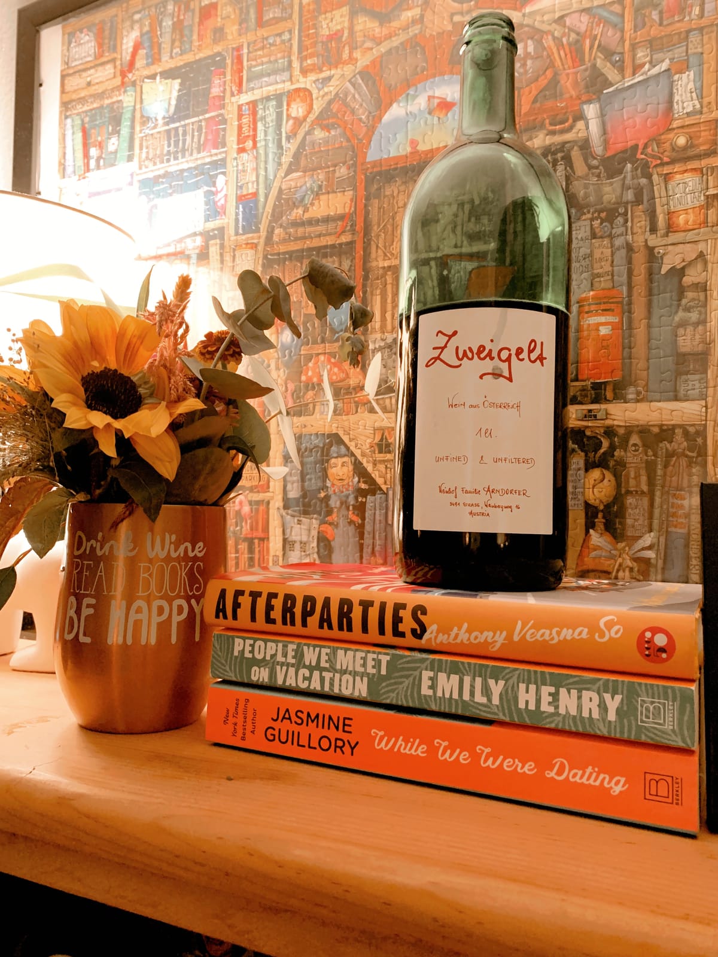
**What depth does the camera see the stack of books seen at [468, 686] at? Report lengths in cm.**
42.1 centimetres

**Judging from the image, how far is the stack of books seen at [468, 686] from the wine bottle seen at [484, 347]? Report lengths in cm.**
15.7 centimetres

**Not the length, the width: how wide is the wine bottle seen at [484, 347]? Report lengths in cm.**
8.1 centimetres

**How wide does the hand have to open to take the copper metallic mug seen at [137, 615]? Report lengths in cm.**
7.5 centimetres

**How long does the stack of books seen at [468, 686] measure from end to end? Report lengths in cm.**
20.5 centimetres

**need width of the green book spine seen at [464, 688]
Report lengths in cm.**
2.5 centimetres

**What is the true length of the orange hardcover book seen at [471, 616], not its size in pixels? Report lengths in cm.**
21.1 centimetres

**Which sits closer to the camera, the orange hardcover book seen at [471, 616] or the copper metallic mug seen at [137, 615], in this frame?**
the orange hardcover book

